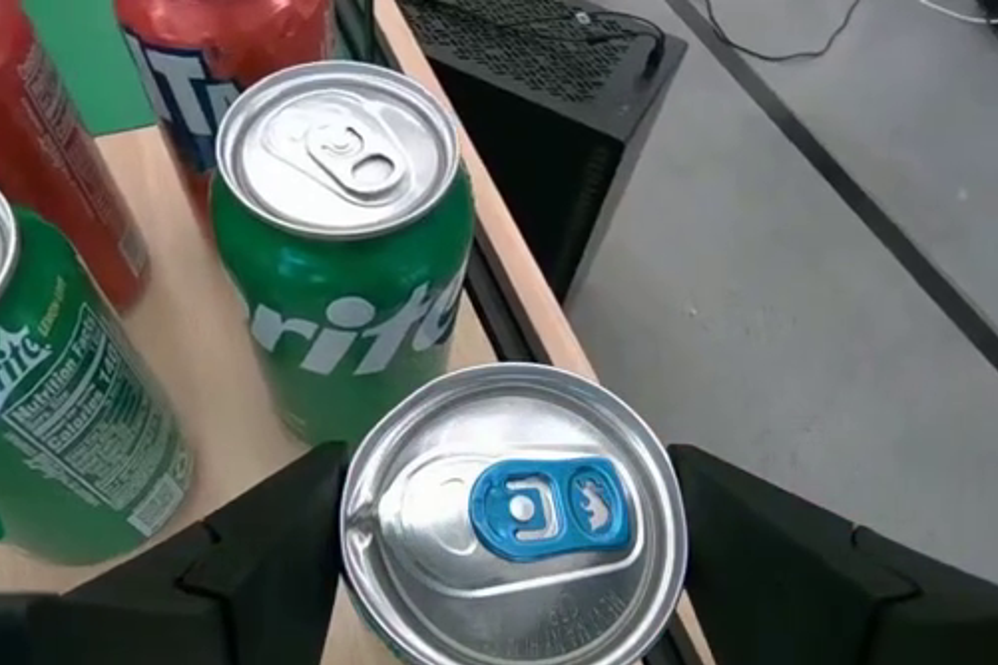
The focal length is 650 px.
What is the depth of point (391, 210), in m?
0.139
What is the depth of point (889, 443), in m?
1.279
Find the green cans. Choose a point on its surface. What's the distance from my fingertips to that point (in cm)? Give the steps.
Where the fingertips would meet: pixel (510, 472), depth ≈ 10.9 cm
Green cans: pixel (341, 237), depth ≈ 13.4 cm
Ahead = object depth - fingertip depth = 13.4 - 10.9 = 2.5 cm
Right of the fingertips ≈ -3.3 cm
Down from the fingertips ≈ -4.4 cm
Distance = √(ahead² + right² + down²) = √(2.5² + (-3.3)² + (-4.4)²) = 6.0 cm
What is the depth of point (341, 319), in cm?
15.0
